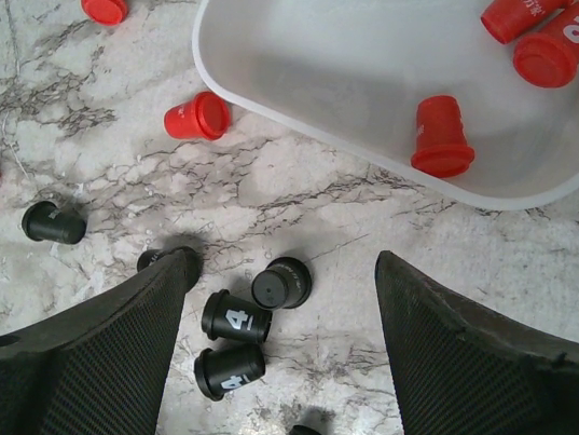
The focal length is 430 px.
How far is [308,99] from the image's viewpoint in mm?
308

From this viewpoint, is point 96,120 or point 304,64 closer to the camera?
point 304,64

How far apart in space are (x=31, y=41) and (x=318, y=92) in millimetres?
312

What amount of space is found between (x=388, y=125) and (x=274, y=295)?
0.136 m

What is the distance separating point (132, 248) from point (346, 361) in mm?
198

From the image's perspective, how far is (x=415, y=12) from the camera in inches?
11.18

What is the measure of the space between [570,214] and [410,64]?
13.7 centimetres

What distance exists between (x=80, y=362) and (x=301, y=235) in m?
0.238

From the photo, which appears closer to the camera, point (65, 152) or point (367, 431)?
point (367, 431)

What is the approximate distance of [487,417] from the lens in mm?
68

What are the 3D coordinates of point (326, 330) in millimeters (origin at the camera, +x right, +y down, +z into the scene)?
(25, 79, 295)

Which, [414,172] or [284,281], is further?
[284,281]

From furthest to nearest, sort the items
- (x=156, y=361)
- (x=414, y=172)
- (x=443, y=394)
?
(x=414, y=172), (x=156, y=361), (x=443, y=394)

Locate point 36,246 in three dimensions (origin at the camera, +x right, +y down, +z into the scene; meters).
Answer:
(-0.239, 0.027, 0.394)

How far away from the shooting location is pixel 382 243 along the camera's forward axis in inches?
11.28

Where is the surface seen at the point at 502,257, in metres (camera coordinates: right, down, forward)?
(0.132, 0.025, 0.261)

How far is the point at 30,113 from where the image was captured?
1.342 feet

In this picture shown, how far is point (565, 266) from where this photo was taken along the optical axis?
24.9cm

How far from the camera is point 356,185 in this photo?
29.5 cm

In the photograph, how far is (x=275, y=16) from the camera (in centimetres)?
31.9

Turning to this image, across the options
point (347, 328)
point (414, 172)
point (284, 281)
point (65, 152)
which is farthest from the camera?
point (65, 152)

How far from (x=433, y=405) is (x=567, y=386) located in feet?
0.155

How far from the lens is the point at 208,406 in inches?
12.68
